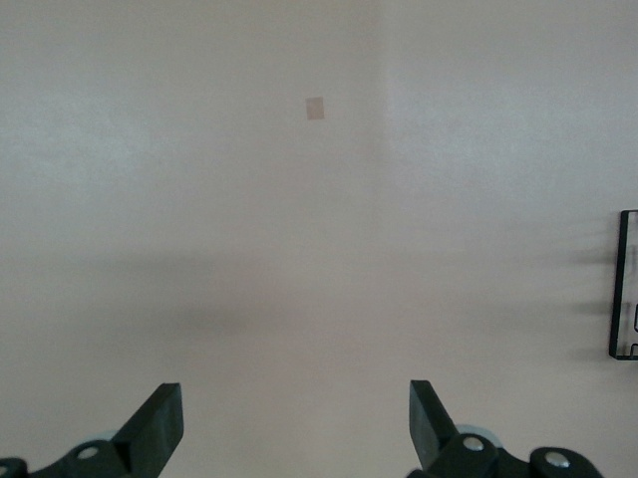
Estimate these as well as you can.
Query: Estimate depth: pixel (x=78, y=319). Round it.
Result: 58 cm
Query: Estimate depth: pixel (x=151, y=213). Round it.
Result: 56 cm
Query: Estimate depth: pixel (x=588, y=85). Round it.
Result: 53 cm
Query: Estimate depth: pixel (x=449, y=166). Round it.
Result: 55 cm
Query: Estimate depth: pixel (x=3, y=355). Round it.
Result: 59 cm
